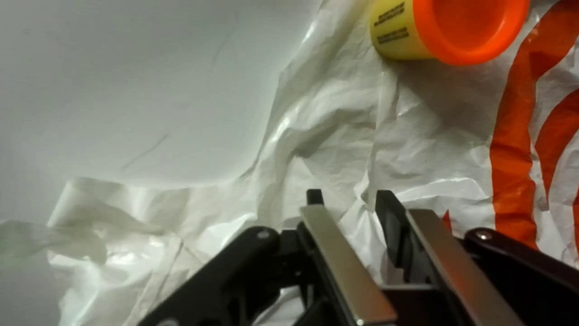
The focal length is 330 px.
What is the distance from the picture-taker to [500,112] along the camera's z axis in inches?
7.22

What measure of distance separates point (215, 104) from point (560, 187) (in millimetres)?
212

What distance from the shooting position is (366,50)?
175 mm

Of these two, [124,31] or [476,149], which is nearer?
[124,31]

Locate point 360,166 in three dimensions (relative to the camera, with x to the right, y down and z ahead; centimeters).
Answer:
(3.8, 0.1, 18.2)

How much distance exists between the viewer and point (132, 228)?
0.163 m

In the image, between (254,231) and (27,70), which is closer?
(254,231)

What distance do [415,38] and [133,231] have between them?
157 millimetres

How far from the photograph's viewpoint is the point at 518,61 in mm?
186

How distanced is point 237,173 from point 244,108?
0.034 m

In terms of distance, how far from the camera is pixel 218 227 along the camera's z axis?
0.564ft

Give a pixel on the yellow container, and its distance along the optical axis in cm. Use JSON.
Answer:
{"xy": [398, 31], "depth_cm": 14.8}

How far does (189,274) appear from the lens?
16.5 centimetres

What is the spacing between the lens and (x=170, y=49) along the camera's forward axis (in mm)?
155

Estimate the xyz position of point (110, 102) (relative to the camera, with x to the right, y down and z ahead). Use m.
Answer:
(-0.083, -0.028, 0.153)

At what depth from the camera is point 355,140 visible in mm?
181

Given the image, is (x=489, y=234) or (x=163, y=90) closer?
(x=489, y=234)

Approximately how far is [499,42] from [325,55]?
7.7cm
